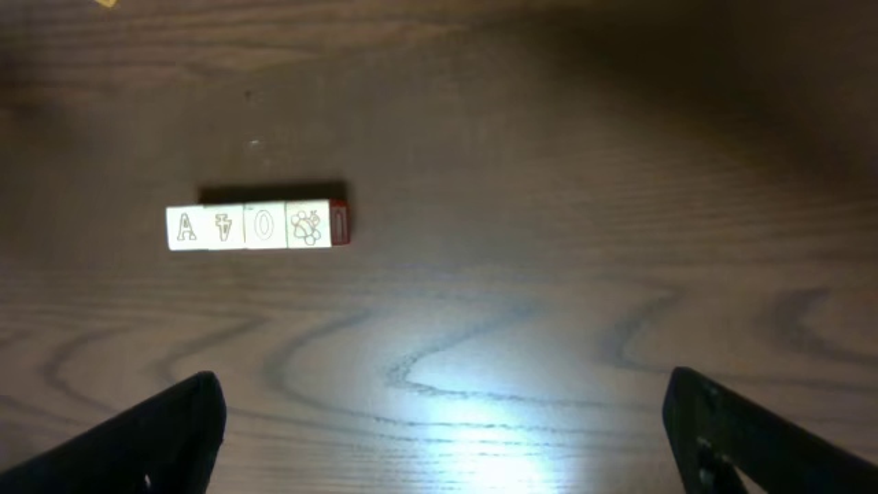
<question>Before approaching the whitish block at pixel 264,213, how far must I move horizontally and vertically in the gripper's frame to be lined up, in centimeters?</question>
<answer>Left: 11.1 centimeters / down: 2.8 centimeters.</answer>
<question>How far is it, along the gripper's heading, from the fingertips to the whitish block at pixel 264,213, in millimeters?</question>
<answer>195 millimeters.</answer>
